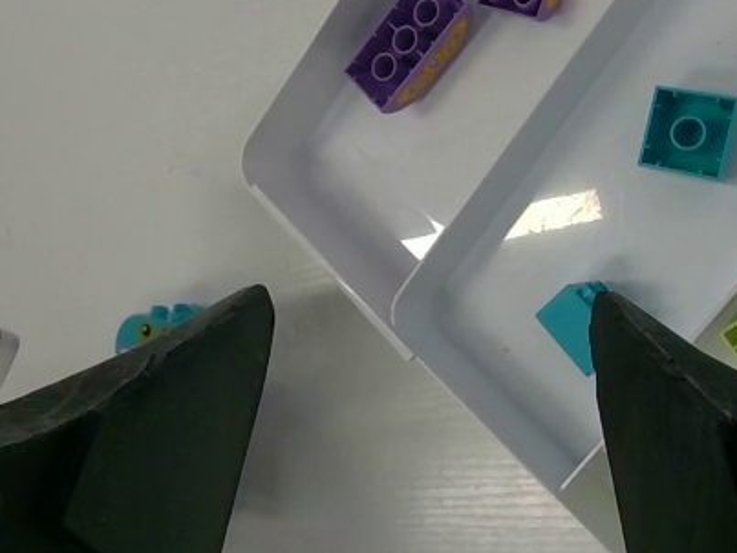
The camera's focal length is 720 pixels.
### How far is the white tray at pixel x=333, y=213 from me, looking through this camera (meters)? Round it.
0.37

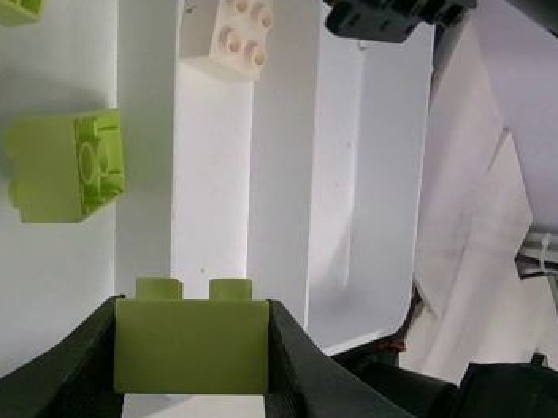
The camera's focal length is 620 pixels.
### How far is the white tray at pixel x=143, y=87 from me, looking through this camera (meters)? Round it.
0.22

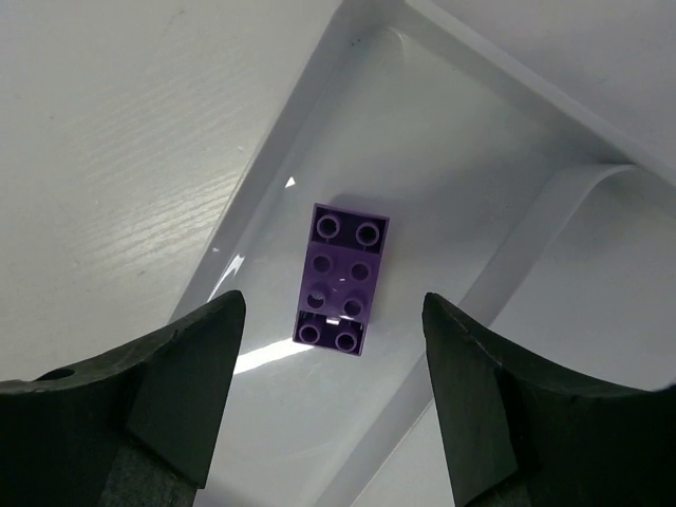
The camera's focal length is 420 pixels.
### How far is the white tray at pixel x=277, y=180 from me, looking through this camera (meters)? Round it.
0.18

